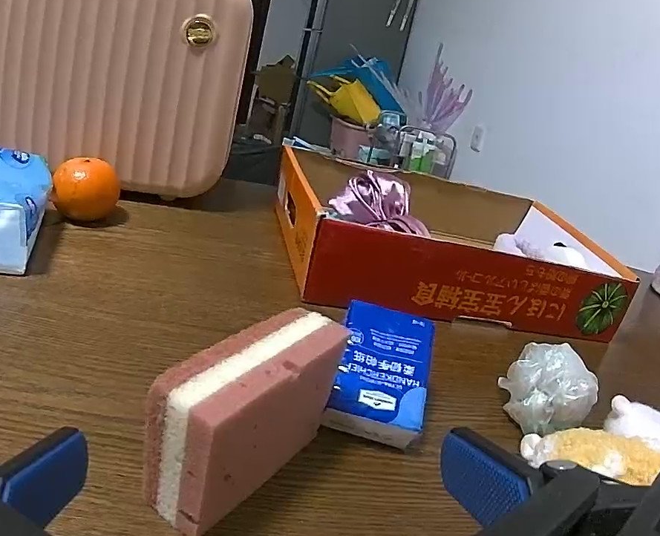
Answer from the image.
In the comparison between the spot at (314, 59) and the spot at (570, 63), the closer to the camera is the spot at (570, 63).
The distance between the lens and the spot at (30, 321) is 1.0 feet.
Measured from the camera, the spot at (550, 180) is 5.0 feet away.
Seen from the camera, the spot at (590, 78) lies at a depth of 4.5 feet.
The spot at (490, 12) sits 6.6 feet from the camera.
